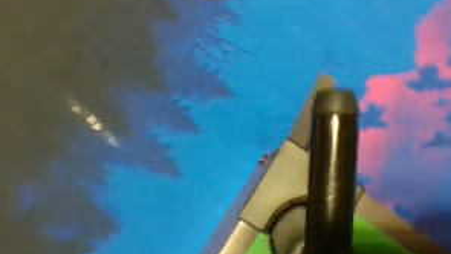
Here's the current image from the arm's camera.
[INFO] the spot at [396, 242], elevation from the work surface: 7.3 cm
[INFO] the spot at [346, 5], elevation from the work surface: 0.0 cm
